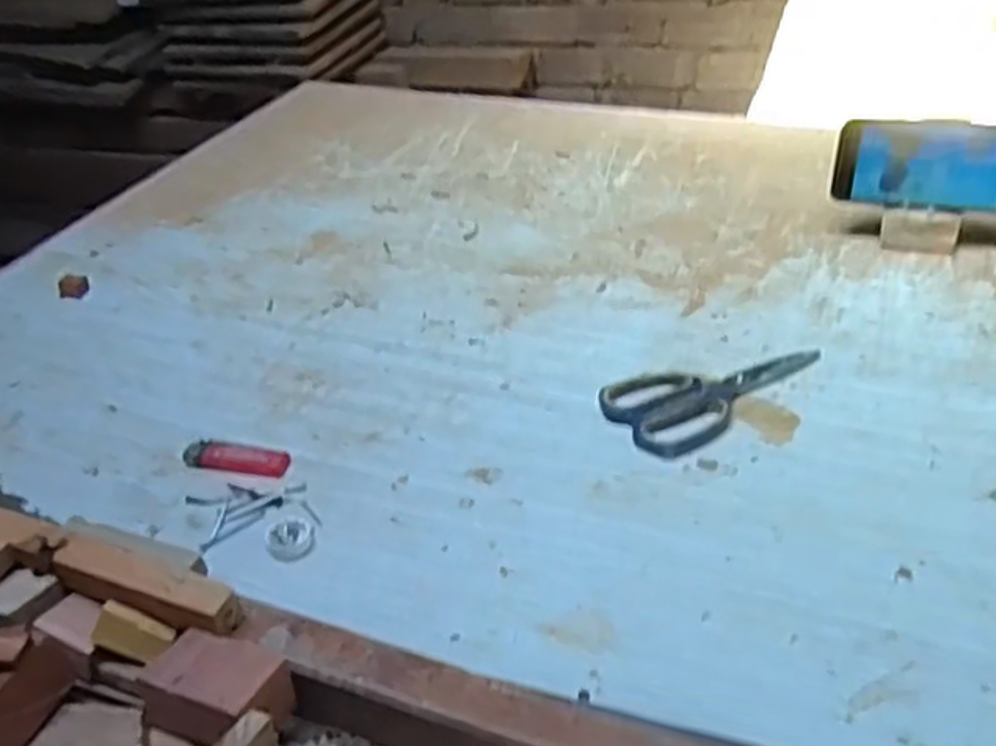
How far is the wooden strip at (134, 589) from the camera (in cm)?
52.6
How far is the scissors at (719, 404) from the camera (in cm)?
72.7
